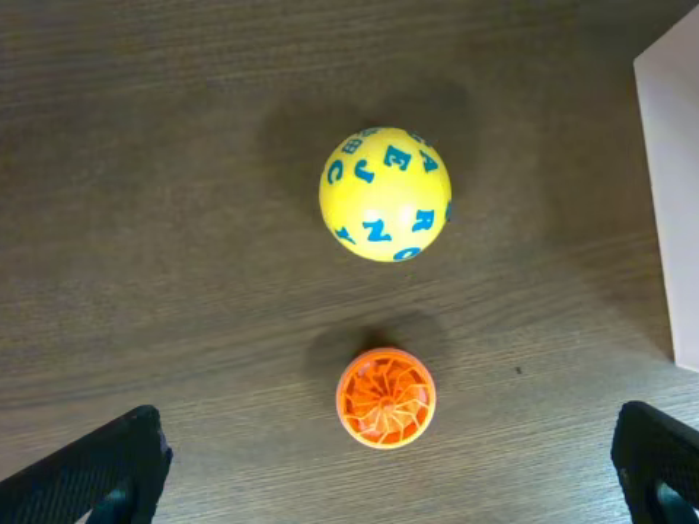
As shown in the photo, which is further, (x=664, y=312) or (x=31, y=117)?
(x=31, y=117)

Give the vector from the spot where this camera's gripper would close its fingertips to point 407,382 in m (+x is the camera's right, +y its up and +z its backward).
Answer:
(0.021, -0.028, -0.146)

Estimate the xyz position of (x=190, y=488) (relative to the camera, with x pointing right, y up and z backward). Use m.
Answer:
(-0.089, -0.127, -0.273)

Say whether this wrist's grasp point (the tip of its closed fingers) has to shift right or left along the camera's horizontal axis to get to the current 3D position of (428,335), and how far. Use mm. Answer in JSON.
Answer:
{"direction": "right", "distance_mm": 37}

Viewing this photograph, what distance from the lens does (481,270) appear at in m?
0.27

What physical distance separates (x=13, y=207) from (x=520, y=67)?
0.30 m

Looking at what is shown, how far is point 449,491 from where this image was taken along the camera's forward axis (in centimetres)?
26.4

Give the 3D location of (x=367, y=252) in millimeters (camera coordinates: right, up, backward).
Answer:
(9, 5, -229)

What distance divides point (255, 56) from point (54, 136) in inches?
4.88

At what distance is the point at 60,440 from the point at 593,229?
327 mm

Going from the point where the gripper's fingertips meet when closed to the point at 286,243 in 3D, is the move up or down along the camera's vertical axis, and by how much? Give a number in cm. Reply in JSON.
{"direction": "up", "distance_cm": 4.4}

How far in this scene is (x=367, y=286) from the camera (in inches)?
10.71

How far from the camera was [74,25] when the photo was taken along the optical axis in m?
0.29

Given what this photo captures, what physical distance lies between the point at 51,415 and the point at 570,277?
0.30 meters

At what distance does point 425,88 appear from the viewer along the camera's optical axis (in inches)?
10.84

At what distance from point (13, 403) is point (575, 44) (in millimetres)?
385

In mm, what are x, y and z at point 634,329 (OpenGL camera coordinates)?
(167, -40, -261)

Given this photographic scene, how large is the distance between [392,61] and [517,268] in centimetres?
14.2

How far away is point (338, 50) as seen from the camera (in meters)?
0.28

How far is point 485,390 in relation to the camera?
10.44 inches

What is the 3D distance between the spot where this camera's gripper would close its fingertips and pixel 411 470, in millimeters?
193

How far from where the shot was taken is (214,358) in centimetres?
27.5

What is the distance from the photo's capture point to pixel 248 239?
0.28 m
